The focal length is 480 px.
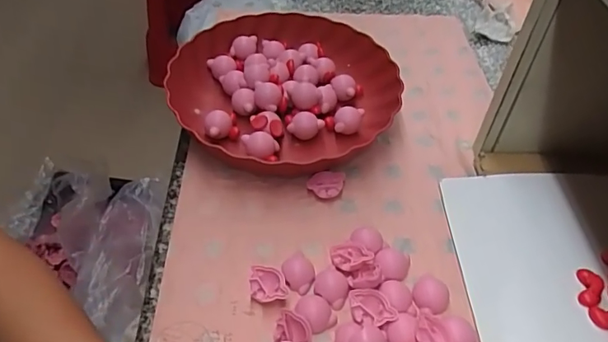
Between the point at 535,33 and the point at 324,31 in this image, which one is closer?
the point at 535,33

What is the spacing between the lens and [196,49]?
53.9 centimetres

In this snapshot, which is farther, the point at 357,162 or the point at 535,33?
the point at 357,162

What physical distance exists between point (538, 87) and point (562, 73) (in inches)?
0.91

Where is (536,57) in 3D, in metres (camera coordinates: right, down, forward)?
(0.193, -0.094, 0.397)

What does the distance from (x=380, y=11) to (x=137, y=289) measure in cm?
73.2

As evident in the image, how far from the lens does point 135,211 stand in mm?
1107

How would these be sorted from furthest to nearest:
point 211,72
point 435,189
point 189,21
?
point 189,21, point 211,72, point 435,189

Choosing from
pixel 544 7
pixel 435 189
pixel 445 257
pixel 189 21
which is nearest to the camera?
pixel 544 7

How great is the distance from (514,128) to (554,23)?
11.4 cm

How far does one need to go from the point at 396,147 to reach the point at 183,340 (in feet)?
0.920

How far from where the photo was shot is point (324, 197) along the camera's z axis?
0.454 m

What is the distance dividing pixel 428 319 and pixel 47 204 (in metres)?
1.135

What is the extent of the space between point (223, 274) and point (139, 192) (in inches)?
30.92

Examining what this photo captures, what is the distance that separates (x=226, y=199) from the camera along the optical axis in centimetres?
45.7

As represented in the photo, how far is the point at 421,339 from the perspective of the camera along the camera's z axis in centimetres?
35.1

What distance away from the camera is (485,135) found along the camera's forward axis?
473 millimetres

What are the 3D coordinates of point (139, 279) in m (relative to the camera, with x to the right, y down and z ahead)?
(-0.341, 0.225, 1.000)

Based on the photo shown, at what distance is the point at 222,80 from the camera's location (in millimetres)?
547

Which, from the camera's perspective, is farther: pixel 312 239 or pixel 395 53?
pixel 395 53

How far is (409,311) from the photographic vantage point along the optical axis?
382 millimetres

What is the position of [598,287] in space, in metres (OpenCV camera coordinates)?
(0.229, 0.090, 0.380)

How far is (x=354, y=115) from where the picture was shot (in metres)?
0.509
